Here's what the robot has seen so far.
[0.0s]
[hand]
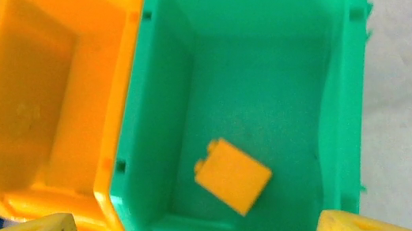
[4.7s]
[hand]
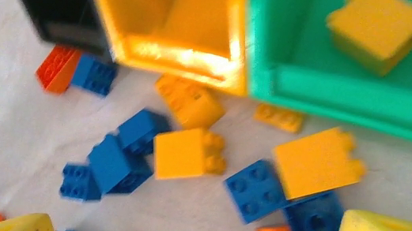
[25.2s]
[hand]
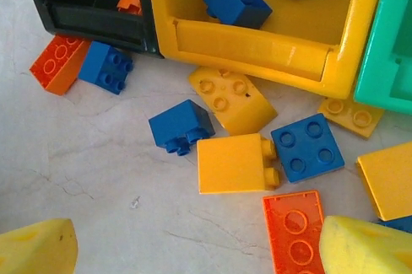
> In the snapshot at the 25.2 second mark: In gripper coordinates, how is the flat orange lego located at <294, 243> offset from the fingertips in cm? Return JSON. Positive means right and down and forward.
{"right_cm": 5.5, "down_cm": 7.4, "forward_cm": 6.4}
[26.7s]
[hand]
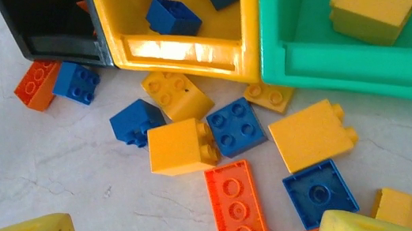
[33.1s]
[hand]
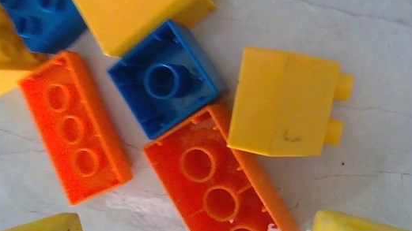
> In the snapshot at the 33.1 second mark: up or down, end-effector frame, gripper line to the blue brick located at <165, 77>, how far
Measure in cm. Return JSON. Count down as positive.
{"down_cm": -3.3}
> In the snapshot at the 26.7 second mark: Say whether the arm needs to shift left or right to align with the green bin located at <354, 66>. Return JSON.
{"estimate": "right"}
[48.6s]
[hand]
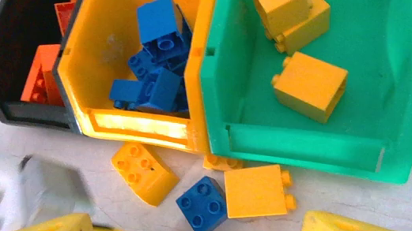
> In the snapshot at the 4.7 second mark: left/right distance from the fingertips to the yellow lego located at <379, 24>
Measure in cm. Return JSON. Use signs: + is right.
{"right_cm": 10.2}
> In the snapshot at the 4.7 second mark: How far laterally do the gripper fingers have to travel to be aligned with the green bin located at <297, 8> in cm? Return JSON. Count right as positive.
{"right_cm": 6.7}
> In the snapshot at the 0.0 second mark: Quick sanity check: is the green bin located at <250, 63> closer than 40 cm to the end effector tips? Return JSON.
{"estimate": true}
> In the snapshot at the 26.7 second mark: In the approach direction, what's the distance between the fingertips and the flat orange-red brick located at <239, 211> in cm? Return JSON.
{"estimate_cm": 9.0}
